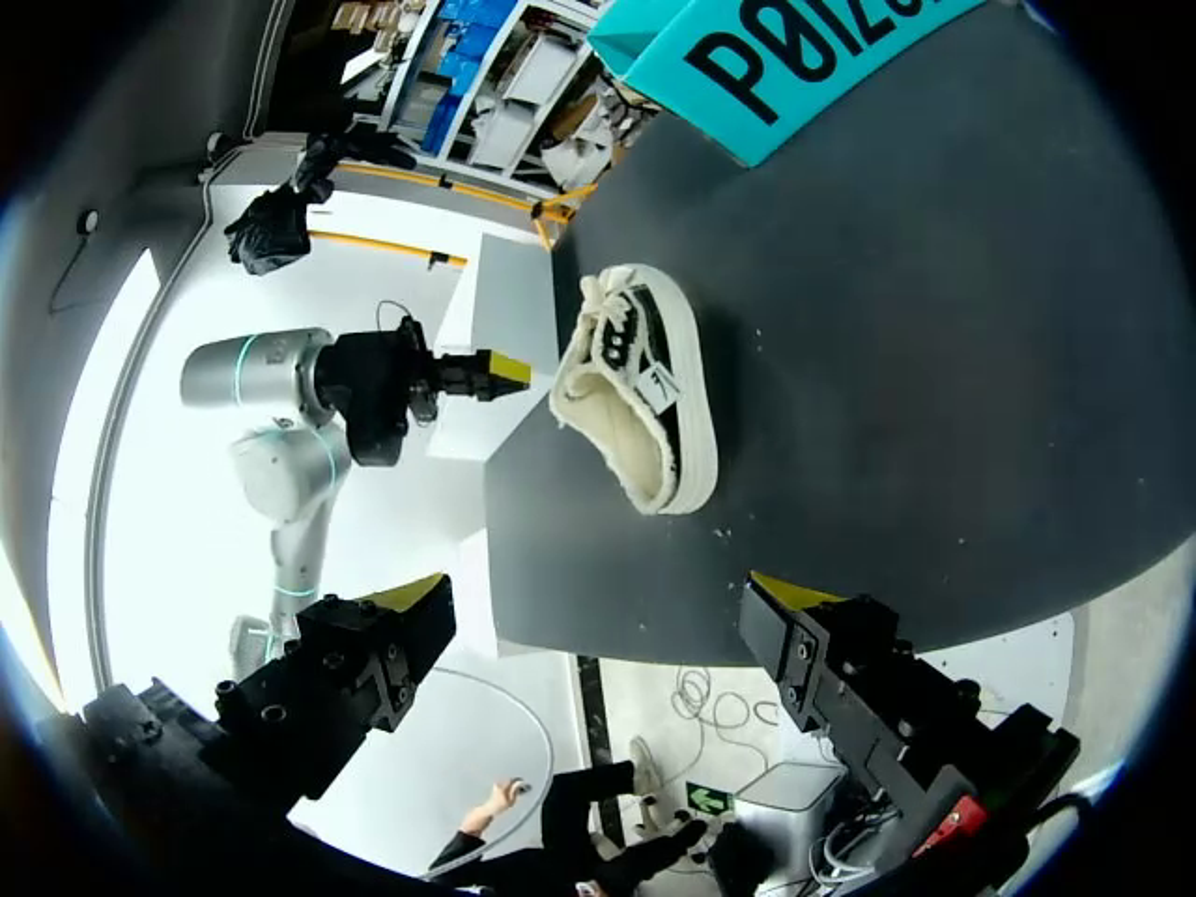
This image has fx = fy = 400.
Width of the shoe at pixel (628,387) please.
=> 135 millimeters
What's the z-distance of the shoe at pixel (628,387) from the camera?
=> 298 millimeters
